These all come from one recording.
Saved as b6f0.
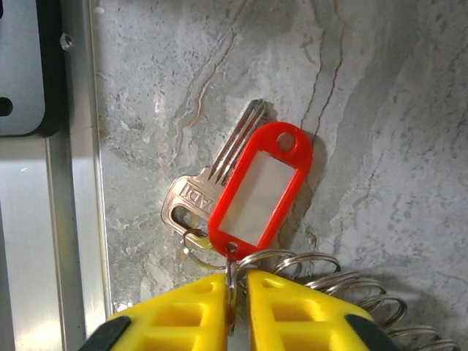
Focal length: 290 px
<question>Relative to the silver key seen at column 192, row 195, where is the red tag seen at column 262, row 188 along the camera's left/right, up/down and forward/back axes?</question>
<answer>2.4 cm to the right / 0.3 cm up / 0.2 cm back</answer>
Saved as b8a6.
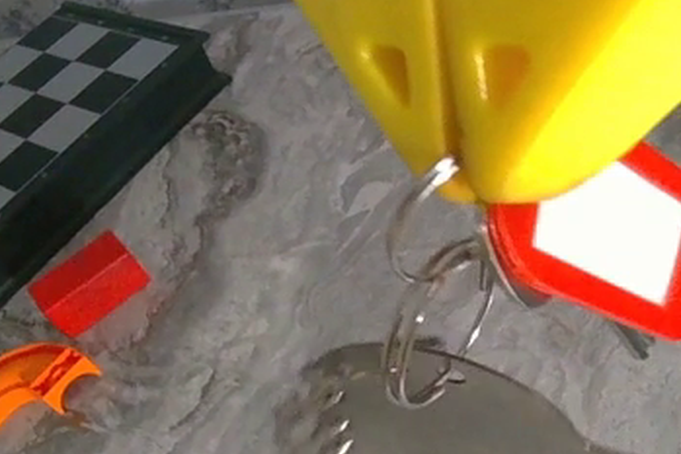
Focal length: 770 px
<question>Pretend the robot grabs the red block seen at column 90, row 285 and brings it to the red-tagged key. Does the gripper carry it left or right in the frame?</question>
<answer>right</answer>
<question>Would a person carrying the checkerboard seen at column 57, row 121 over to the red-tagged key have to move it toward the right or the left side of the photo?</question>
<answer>right</answer>
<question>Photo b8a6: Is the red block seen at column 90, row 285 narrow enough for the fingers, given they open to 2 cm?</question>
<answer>no</answer>
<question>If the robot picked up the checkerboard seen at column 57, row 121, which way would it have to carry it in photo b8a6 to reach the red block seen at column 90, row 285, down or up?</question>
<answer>down</answer>
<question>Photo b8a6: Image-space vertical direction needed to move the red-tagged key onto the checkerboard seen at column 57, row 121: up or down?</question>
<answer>up</answer>
